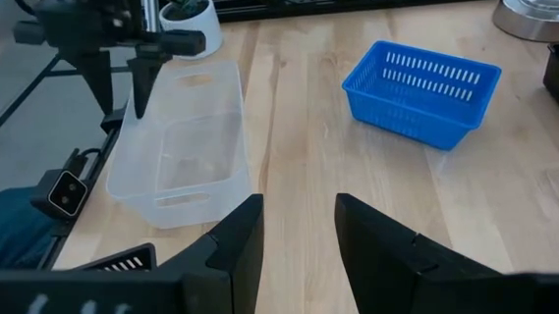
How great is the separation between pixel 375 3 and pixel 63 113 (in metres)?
2.10

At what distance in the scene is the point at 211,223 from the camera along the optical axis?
1.153ft

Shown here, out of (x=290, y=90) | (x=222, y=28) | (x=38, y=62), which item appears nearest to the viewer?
(x=290, y=90)

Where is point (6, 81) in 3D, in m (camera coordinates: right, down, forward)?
(-2.081, -0.573, 2.315)

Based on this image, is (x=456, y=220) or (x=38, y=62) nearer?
(x=456, y=220)

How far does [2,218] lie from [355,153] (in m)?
0.76

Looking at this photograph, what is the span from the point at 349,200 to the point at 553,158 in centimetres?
37.6

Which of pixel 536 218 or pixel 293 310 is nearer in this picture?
pixel 293 310

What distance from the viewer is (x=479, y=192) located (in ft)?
1.11

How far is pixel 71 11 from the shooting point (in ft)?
0.80

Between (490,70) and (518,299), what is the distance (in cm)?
41.5

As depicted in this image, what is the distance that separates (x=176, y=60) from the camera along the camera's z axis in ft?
1.88

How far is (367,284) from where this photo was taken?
80mm

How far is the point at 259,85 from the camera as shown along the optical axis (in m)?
0.49

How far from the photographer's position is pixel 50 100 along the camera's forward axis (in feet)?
6.85

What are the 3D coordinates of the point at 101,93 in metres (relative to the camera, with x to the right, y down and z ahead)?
(-0.195, -0.070, 0.339)

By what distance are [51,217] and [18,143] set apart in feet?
6.54

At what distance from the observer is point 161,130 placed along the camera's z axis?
1.497 ft

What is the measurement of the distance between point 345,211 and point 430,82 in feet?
1.30

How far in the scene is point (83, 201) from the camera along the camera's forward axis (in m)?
0.38

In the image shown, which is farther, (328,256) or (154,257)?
(328,256)

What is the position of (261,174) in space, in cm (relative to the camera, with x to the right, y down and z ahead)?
(-2.2, 2.1, 38.6)

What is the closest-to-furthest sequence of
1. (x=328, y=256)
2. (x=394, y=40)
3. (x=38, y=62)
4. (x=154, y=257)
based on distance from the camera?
(x=154, y=257) → (x=328, y=256) → (x=394, y=40) → (x=38, y=62)
